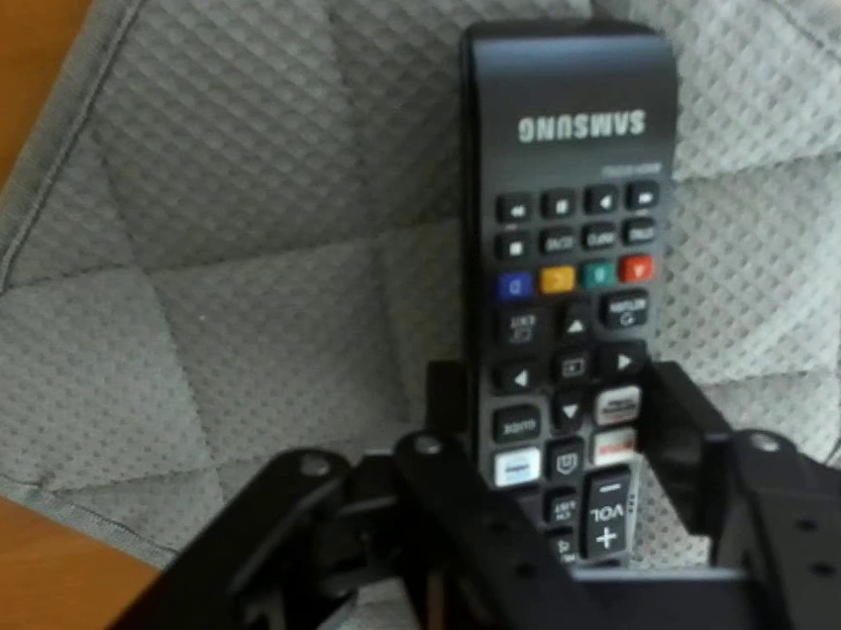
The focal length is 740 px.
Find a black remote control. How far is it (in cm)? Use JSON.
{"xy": [567, 82], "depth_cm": 13.8}
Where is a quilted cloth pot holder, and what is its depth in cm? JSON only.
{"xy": [200, 319], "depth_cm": 17.8}
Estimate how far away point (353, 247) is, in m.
0.17
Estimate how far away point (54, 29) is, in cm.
15.7
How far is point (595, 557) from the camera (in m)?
0.17
